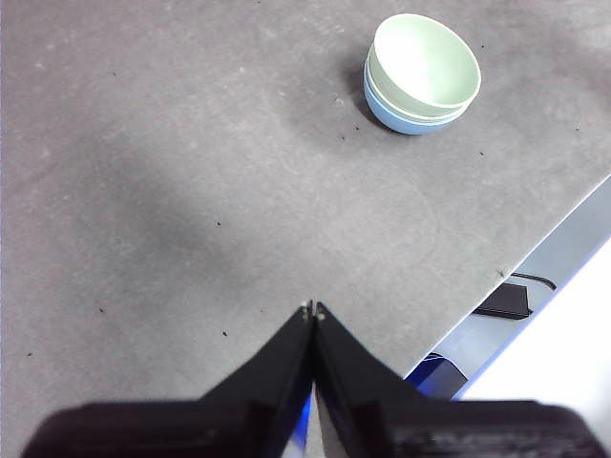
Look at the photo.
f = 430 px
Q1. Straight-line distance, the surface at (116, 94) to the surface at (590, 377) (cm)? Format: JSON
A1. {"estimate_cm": 64.2}

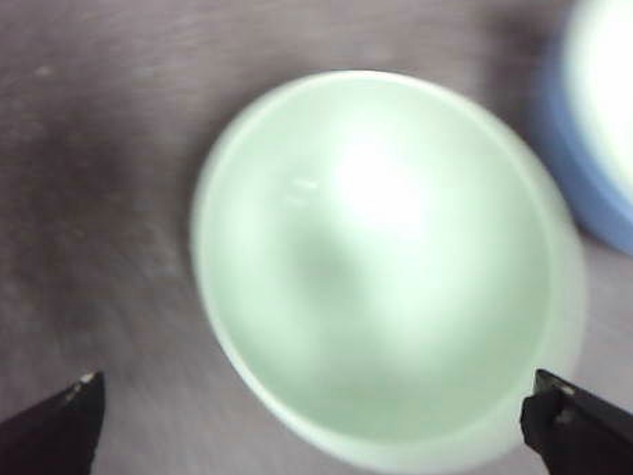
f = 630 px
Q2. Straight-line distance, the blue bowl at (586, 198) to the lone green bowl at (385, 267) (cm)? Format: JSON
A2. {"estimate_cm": 9.2}

